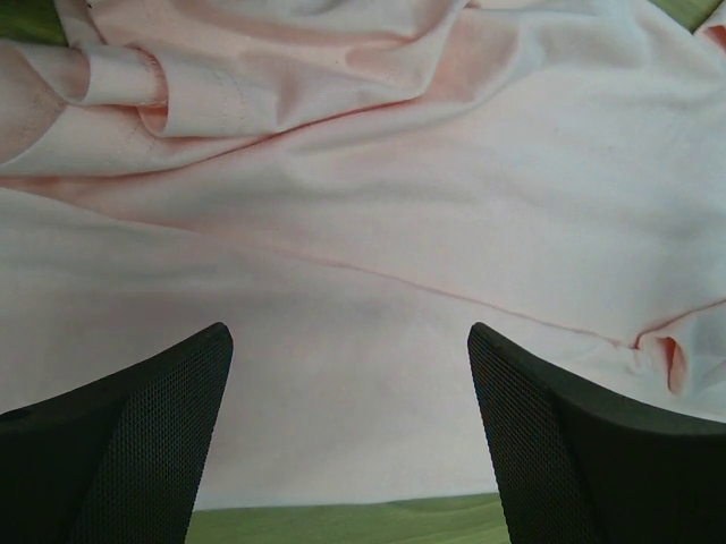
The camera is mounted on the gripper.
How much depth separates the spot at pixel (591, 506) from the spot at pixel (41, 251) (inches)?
3.3 inches

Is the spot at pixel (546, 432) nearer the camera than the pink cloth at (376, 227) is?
yes

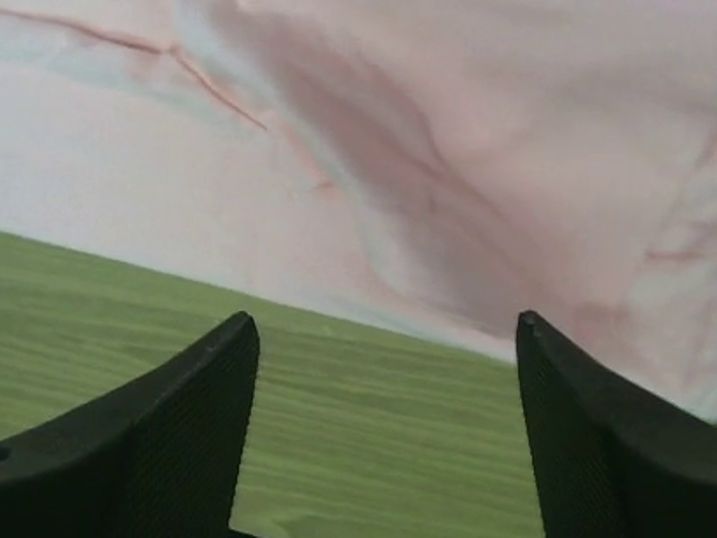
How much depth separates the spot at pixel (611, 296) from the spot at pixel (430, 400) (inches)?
2.1 inches

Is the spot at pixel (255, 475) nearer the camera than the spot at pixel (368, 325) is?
no

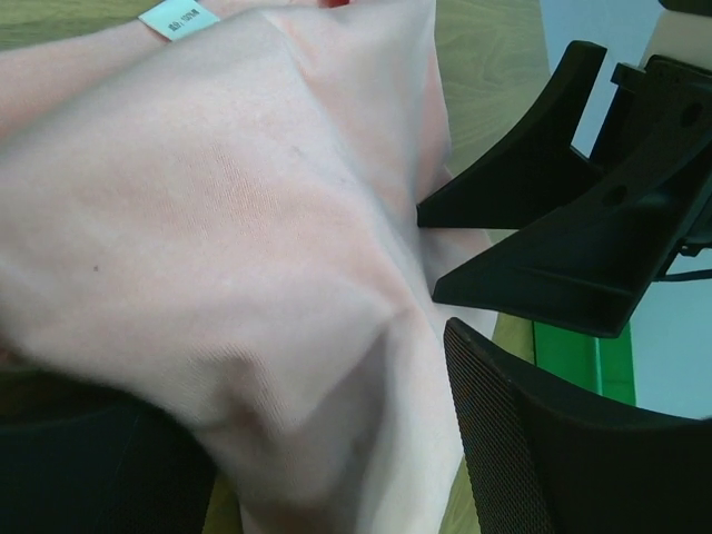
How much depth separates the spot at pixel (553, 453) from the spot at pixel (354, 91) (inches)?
4.2 inches

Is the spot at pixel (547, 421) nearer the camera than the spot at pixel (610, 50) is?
yes

